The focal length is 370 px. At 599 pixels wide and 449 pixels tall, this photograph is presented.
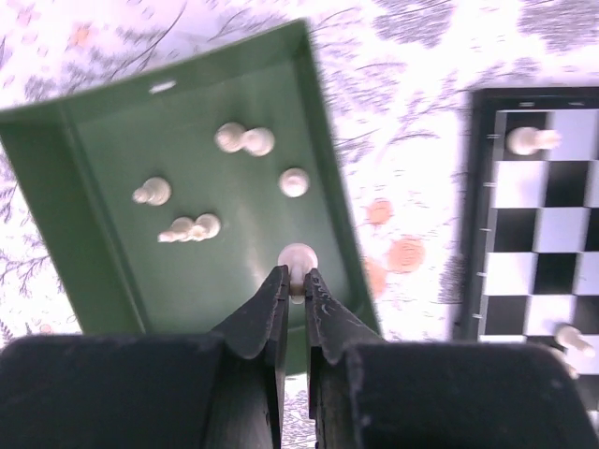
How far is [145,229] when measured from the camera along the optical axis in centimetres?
27.3

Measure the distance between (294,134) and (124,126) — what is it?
0.121m

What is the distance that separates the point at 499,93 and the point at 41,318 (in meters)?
0.378

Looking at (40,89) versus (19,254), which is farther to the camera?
(19,254)

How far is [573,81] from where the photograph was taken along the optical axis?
0.246 meters

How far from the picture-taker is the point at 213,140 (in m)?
0.258

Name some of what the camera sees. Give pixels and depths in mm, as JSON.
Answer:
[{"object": "green tray", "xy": [102, 233], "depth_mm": 270}]

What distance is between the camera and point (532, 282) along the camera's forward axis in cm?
25.8

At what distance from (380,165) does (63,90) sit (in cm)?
23.0

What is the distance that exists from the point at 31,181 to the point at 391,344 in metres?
0.249

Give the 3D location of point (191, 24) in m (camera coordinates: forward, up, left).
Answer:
(0.244, 0.137, 0.074)

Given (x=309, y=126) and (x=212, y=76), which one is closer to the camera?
(x=212, y=76)

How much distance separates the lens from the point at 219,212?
0.269 metres

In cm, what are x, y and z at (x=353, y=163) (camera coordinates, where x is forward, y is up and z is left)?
(26.1, 4.6, -3.7)

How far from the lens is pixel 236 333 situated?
0.081 meters

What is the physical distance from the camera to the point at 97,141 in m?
0.260

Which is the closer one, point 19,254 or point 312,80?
point 312,80

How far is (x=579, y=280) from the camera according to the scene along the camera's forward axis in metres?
0.257
